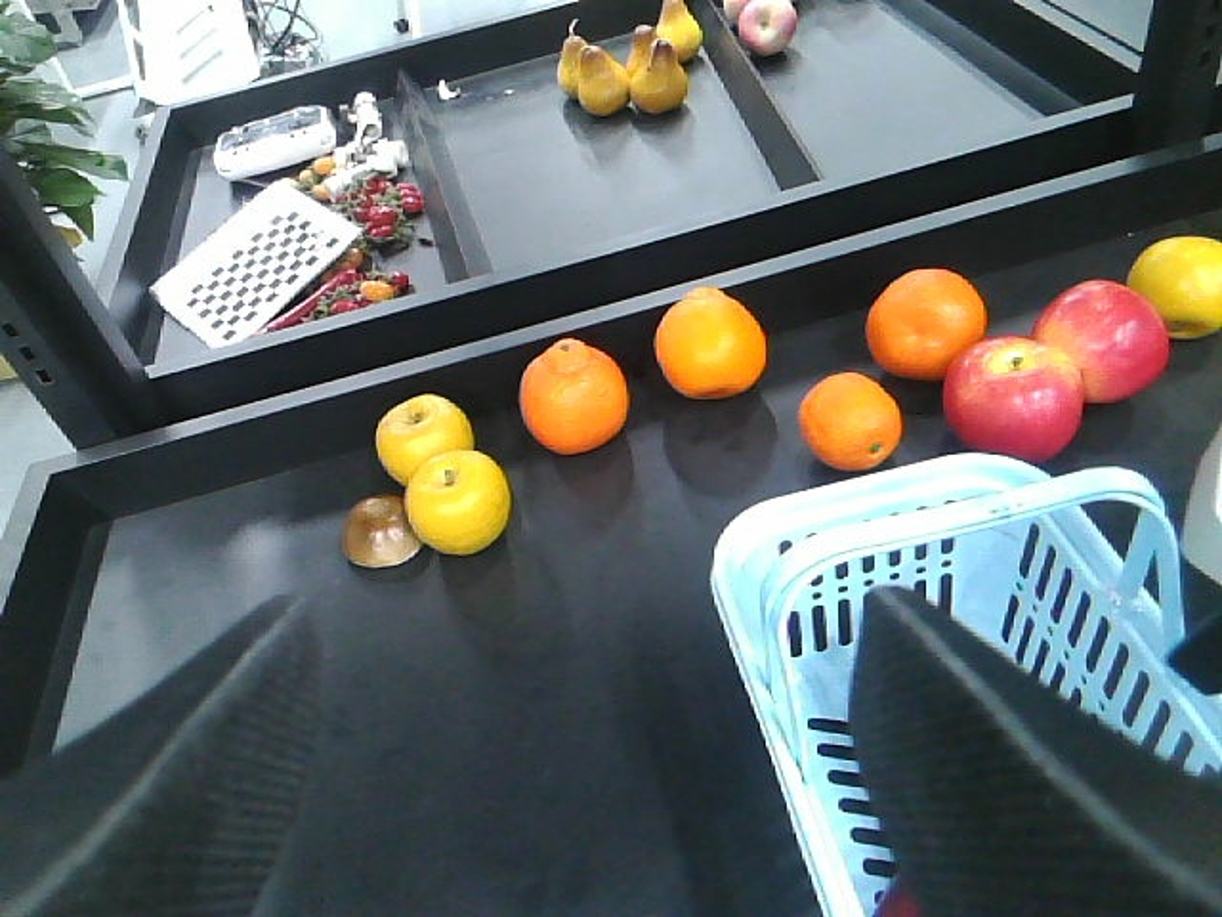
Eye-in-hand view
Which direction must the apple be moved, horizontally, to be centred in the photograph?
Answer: left
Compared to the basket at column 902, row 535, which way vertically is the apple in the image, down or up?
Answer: up
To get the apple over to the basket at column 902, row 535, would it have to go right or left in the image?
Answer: left
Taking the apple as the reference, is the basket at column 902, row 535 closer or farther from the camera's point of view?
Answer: closer
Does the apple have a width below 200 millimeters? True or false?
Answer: true
